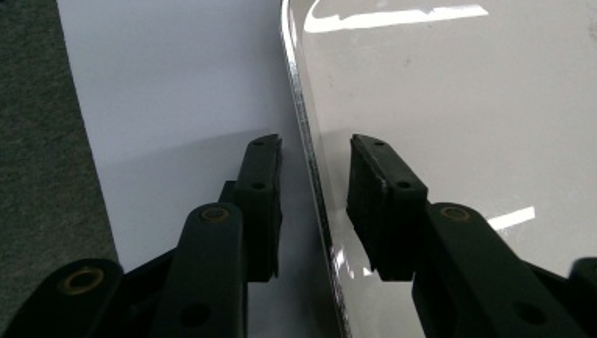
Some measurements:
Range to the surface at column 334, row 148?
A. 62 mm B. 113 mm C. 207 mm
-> B
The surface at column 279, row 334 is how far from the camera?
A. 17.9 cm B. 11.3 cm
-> B
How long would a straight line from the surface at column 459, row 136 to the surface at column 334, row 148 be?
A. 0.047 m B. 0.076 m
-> A
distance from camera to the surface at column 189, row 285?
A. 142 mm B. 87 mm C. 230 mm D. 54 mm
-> D
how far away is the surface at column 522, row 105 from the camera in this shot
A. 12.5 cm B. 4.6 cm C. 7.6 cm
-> A
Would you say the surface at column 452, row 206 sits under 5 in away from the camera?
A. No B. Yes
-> B
